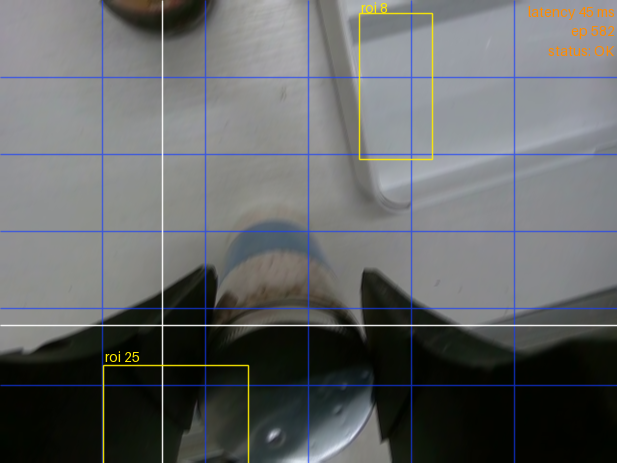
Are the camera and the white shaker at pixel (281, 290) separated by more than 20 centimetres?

No.

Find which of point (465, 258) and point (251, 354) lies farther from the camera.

It's point (465, 258).

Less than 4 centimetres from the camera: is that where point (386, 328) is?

No.

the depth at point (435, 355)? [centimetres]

Maybe 6.6 centimetres.

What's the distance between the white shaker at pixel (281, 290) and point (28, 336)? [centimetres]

It's about 22.5 centimetres.

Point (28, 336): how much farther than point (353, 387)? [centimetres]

Close to 13.6 centimetres.

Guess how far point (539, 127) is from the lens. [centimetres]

I'd say 25.4 centimetres.

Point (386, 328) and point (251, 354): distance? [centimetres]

Estimated: 4.1 centimetres.

